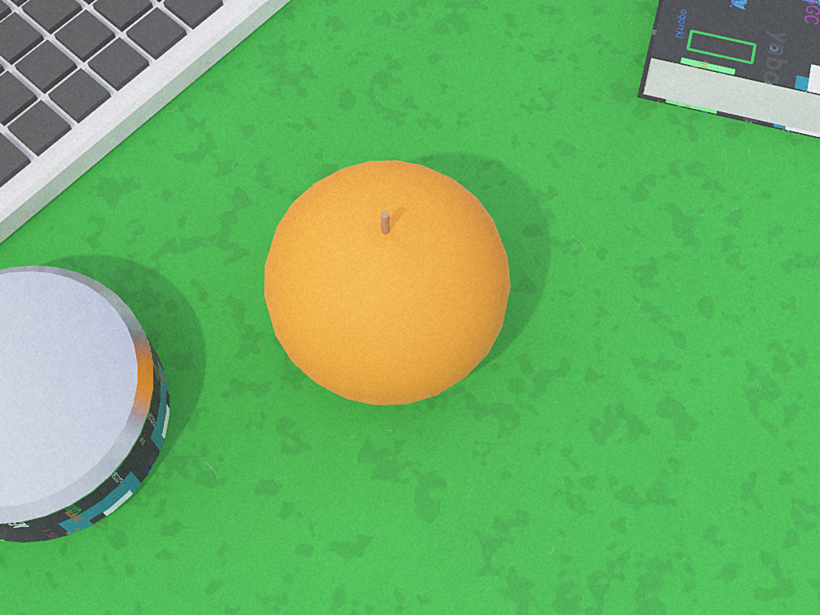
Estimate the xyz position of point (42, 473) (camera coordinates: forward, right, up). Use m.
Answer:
(0.331, -0.110, -0.050)

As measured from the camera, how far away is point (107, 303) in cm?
35.3

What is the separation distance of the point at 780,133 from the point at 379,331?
0.637 ft

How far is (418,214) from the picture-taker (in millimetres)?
326

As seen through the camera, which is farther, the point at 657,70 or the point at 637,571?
the point at 657,70

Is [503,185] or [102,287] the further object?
[503,185]

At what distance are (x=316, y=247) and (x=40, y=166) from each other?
132 mm

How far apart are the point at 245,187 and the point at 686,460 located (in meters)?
0.185

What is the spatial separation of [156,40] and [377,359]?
0.559 ft

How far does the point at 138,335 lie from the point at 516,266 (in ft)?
0.441

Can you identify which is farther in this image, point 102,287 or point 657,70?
point 657,70

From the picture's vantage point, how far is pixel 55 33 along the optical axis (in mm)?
418

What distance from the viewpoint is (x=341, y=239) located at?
32.3cm

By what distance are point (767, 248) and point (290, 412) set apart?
0.593ft

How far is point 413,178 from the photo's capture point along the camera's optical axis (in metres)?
0.336

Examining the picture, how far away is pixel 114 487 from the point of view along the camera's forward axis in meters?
0.344

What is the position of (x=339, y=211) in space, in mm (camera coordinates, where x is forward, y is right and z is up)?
(328, -21, 28)

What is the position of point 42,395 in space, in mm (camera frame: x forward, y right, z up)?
(341, -113, -27)

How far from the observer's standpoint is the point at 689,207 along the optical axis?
1.339 feet

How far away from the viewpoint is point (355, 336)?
0.322 m

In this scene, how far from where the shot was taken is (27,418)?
338mm
